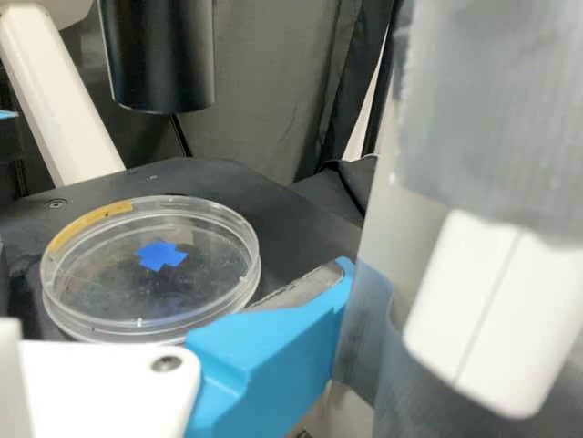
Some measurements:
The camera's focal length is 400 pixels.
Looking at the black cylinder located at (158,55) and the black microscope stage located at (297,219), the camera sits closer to the black cylinder.
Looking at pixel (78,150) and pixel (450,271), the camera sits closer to pixel (450,271).
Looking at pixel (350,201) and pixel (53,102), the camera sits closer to pixel (53,102).
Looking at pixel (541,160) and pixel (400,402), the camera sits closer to pixel (541,160).
